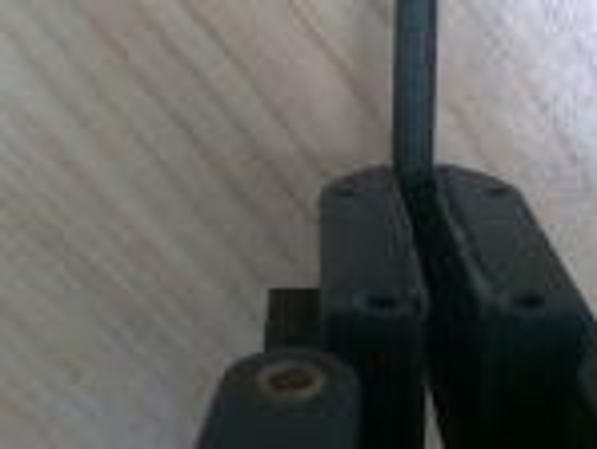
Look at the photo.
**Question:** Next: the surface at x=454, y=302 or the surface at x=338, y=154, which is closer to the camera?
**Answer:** The surface at x=454, y=302.

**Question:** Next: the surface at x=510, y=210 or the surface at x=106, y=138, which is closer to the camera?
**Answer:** The surface at x=510, y=210.

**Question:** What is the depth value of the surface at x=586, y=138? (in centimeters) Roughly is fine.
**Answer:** About 11 cm.

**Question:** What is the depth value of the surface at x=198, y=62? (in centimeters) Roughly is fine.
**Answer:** About 11 cm.

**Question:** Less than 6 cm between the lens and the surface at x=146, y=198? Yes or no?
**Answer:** No.

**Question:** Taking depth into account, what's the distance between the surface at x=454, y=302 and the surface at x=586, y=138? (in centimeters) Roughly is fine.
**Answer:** About 4 cm.

